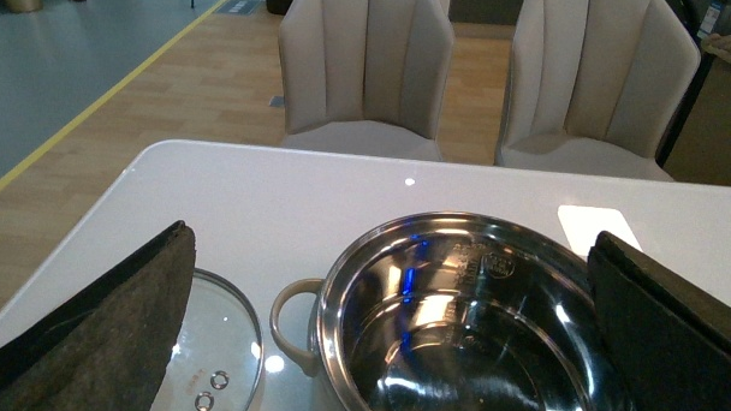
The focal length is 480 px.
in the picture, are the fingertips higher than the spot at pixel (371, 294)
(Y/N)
Y

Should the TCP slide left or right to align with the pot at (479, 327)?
right

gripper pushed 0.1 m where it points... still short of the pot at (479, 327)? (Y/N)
Y

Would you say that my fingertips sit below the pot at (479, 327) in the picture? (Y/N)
N

